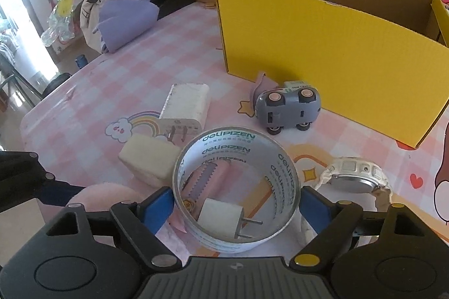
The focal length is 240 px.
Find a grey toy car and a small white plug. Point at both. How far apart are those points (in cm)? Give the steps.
Grey toy car: pixel (286, 108), depth ≈ 20.8 cm
Small white plug: pixel (221, 217), depth ≈ 16.1 cm
Gap in the image plane ≈ 9.6 cm
Depth gap = 20.8 − 16.1 = 4.7 cm
Straight-line distance = √(gap in the image plane² + depth gap²) = √(9.6² + 4.7²) = 10.7 cm
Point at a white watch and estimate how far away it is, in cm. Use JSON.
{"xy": [354, 179], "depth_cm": 15.6}
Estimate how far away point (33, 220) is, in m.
0.188
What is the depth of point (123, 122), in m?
0.262
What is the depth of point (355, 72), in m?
0.184
